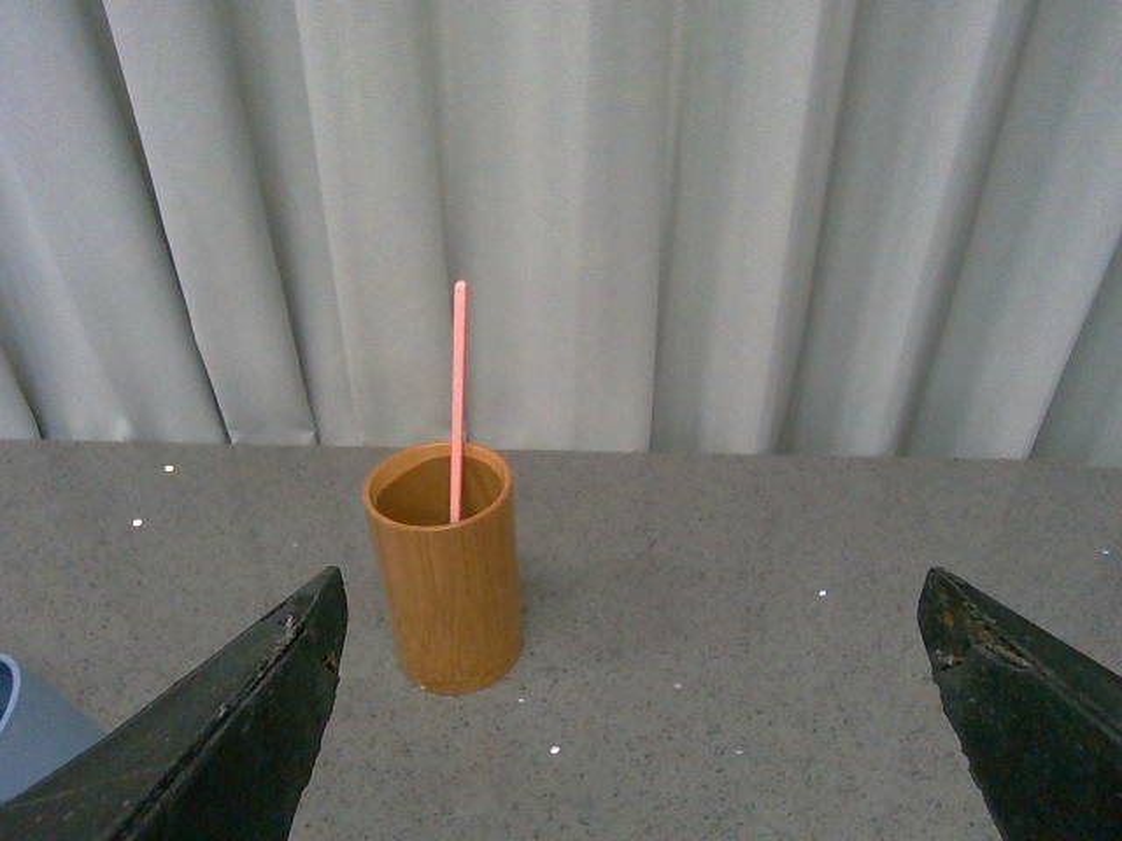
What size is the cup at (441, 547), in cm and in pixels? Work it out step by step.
Actual size ≈ 14.8 cm
Edge pixels: (434, 444), (453, 692)
Apparent size = √((453 - 434)² + (692 - 444)²) = 249 px
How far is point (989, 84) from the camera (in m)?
0.498
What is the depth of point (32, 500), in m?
0.587
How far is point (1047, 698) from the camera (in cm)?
7.6
